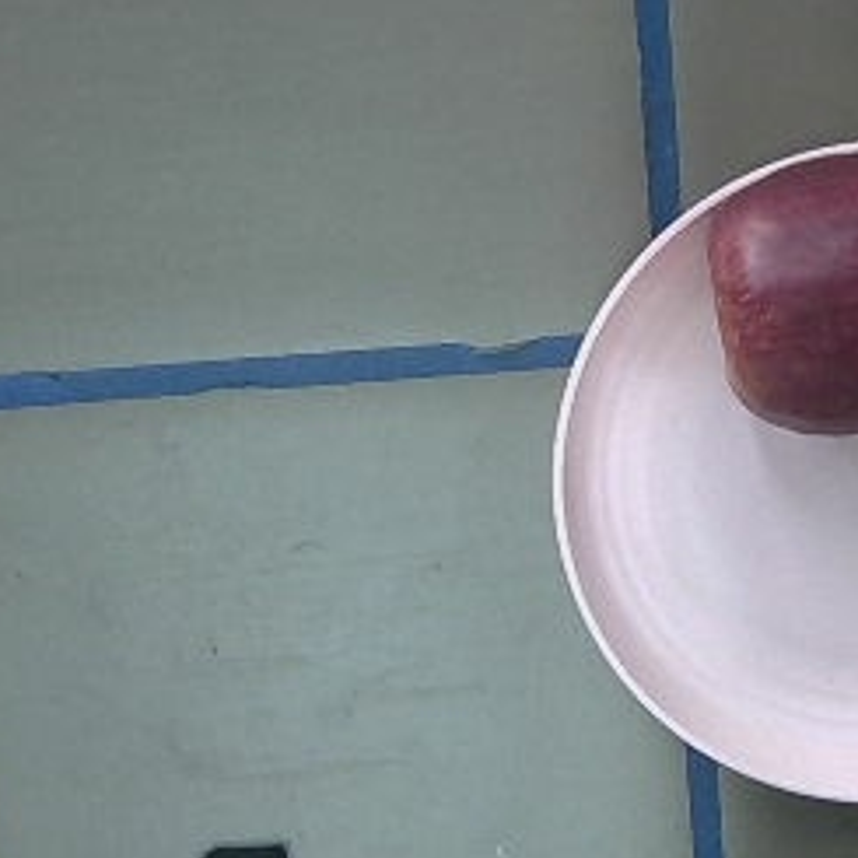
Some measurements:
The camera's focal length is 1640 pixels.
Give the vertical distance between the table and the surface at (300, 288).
About 0.0 centimeters
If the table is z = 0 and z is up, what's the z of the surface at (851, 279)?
About 8.1 centimeters
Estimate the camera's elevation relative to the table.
About 49.3 centimeters
